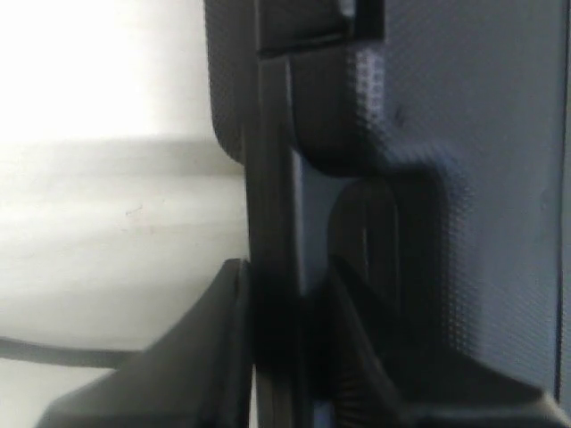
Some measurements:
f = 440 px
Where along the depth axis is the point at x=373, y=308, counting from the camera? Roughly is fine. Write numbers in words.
Nine centimetres.
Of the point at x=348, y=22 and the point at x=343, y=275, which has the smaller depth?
The point at x=348, y=22.
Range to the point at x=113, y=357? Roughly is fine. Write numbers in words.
Twenty centimetres.
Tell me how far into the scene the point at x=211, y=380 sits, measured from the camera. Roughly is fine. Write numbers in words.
Six centimetres.
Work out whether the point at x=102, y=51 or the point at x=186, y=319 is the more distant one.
The point at x=102, y=51.
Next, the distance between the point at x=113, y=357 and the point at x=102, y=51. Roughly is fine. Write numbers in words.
Fourteen centimetres.
